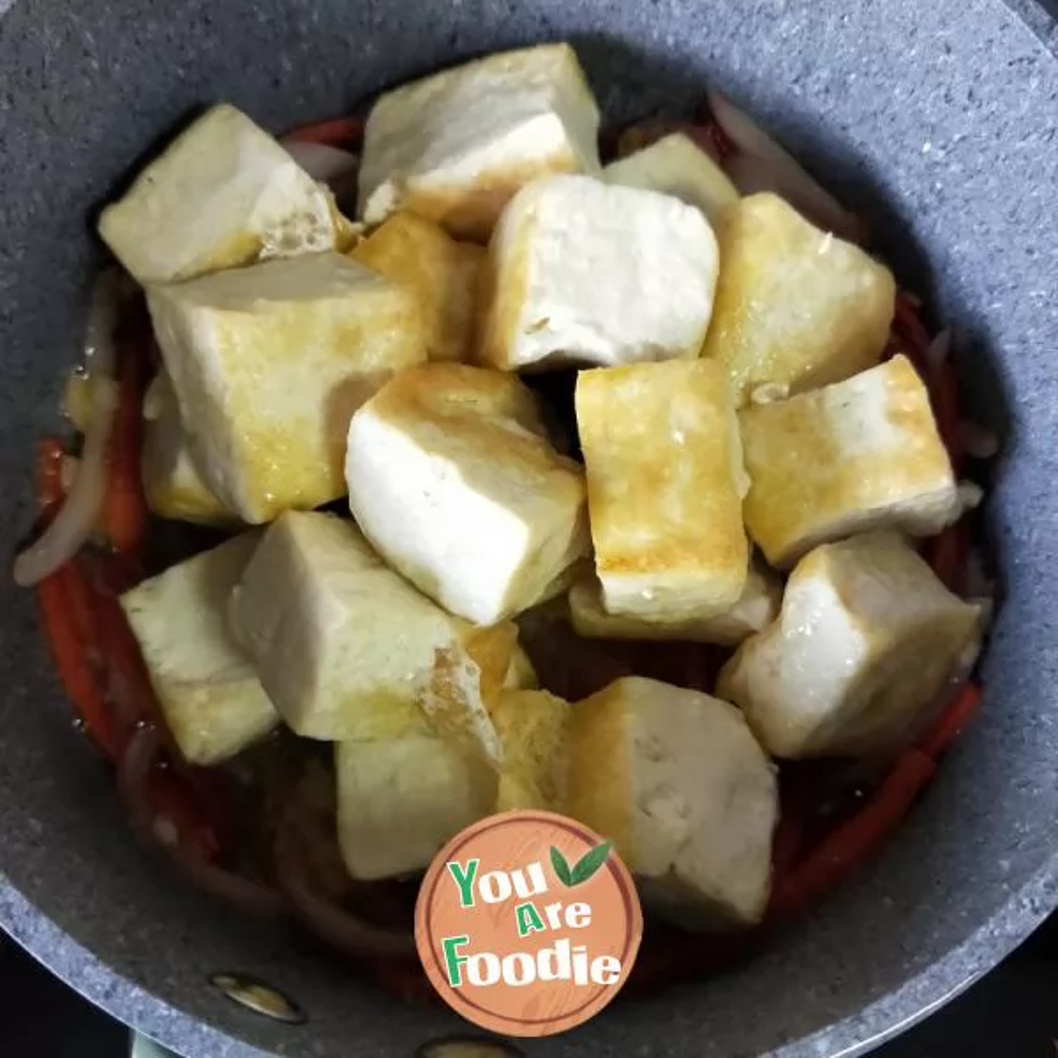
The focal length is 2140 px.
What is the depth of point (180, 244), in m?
0.373
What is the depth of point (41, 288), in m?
0.367
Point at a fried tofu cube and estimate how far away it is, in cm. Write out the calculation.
Position in the image: (362, 642)
Opposite edges: (245, 572), (499, 752)
Size in pixels = √((499 - 245)² + (752 - 572)²) = 311 px
True size ≈ 5.1 cm
Distance from the camera = focal length × true size / size in pixels = 2140 × 5.1 / 311 = 35.1 cm
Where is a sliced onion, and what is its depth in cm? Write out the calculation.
Position in the image: (92, 448)
Opposite edges: (43, 579), (117, 279)
Size in pixels = √((117 - 43)² + (579 - 279)²) = 309 px
True size ≈ 5.5 cm
Distance from the camera = focal length × true size / size in pixels = 2140 × 5.5 / 309 = 38.1 cm
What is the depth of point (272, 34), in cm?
38.3
